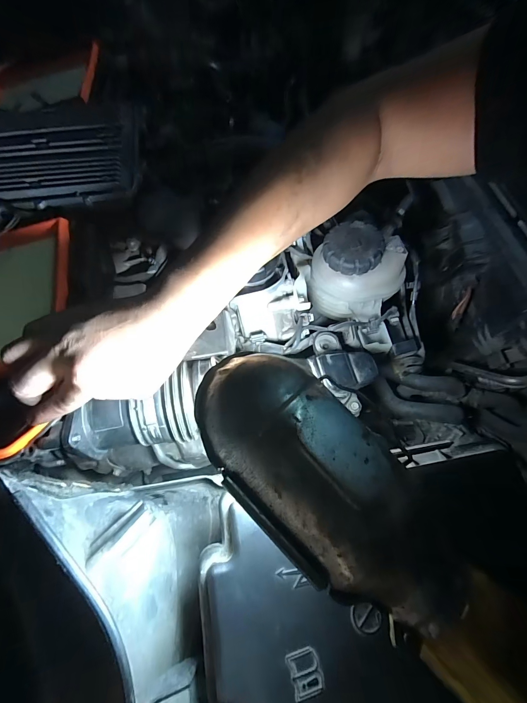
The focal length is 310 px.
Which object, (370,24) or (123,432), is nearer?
(123,432)

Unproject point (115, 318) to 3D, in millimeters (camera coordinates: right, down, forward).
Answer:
(-110, -25, 231)

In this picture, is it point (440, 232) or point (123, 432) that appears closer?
point (123, 432)

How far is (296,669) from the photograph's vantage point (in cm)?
17.3

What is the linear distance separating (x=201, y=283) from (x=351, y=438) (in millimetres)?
168

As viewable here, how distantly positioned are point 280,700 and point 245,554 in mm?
72

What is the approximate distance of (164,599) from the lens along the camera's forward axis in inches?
8.06

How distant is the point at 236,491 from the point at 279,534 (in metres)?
0.028

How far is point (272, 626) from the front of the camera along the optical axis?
0.181 metres

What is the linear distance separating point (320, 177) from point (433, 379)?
14.60 inches

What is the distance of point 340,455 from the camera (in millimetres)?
146

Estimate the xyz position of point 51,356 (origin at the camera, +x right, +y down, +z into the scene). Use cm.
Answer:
(-14.7, 0.4, 21.6)

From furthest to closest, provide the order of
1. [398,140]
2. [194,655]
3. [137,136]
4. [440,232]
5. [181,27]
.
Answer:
[181,27], [440,232], [137,136], [398,140], [194,655]

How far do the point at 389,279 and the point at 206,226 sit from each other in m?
0.223

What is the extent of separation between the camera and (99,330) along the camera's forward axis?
8.75 inches

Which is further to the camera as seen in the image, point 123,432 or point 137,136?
point 137,136

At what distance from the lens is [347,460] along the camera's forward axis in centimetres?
14.7

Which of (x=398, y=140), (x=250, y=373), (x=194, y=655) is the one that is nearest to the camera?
(x=250, y=373)

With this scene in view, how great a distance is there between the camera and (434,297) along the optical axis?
56.1 cm

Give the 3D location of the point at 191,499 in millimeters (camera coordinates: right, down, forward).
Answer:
(-69, 143, 300)

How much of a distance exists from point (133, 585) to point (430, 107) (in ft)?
1.283

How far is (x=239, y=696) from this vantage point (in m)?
0.170

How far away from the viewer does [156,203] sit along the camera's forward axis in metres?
0.373
